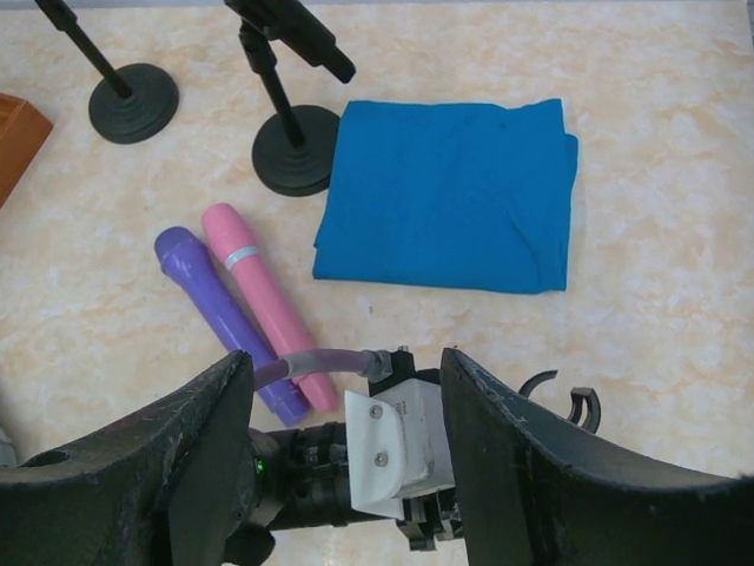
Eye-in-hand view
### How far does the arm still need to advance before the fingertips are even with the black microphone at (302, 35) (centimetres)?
Around 33.6 centimetres forward.

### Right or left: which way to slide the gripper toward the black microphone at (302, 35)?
From what I can see, left.

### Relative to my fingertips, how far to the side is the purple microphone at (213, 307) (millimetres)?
Maybe 134 millimetres left.

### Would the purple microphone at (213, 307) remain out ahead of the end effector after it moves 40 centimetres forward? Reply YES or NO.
NO.

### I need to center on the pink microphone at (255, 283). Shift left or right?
Left, I think.

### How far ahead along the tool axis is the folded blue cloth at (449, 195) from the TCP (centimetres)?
Looks like 31.8 centimetres.

